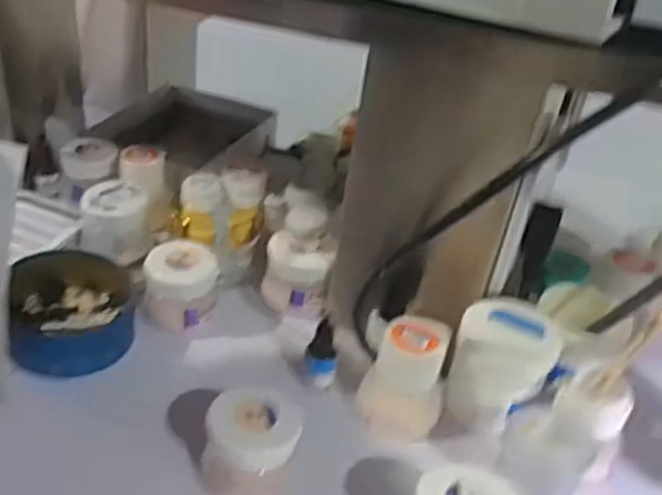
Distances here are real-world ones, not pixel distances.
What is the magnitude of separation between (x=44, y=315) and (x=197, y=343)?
0.367ft

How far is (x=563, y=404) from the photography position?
452 mm

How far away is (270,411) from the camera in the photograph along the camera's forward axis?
1.330 ft

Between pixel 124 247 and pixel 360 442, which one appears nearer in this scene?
pixel 360 442

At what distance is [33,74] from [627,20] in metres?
0.469

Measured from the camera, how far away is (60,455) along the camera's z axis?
407 millimetres

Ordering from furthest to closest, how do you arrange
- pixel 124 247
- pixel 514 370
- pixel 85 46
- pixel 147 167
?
pixel 85 46
pixel 147 167
pixel 124 247
pixel 514 370

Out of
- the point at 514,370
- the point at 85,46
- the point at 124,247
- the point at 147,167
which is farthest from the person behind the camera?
the point at 85,46

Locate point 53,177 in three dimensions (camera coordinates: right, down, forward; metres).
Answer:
(-0.252, -0.065, 0.648)

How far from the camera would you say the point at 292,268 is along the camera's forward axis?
0.544 meters

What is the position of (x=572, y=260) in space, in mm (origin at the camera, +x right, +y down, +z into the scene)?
(153, 9, 539)

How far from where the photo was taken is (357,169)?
0.486 meters

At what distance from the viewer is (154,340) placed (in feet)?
1.669

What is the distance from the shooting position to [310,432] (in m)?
0.460

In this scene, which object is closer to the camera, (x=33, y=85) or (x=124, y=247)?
(x=124, y=247)

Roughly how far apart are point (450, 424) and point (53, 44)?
44.4 centimetres

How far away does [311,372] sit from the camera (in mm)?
487

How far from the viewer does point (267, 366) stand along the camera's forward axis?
0.515 m

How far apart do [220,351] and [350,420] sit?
0.340 feet

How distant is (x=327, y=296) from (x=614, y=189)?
357 millimetres

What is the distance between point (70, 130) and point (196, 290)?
0.251 metres

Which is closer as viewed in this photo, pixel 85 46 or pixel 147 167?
pixel 147 167

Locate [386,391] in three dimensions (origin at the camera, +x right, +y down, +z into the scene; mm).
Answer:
(31, 88, 470)
